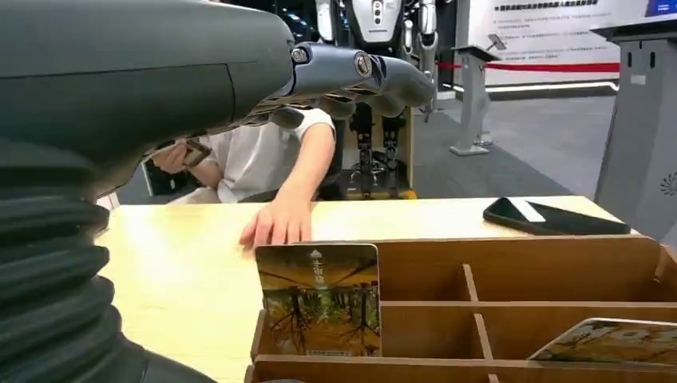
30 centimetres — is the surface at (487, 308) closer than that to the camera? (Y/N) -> Y
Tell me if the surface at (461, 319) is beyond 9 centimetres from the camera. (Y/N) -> Y
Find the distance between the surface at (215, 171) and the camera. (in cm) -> 85.5 centimetres
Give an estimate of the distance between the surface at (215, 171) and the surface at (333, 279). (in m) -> 0.776 metres
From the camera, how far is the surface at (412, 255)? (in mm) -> 170 millimetres
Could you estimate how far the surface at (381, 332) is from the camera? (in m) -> 0.151 metres
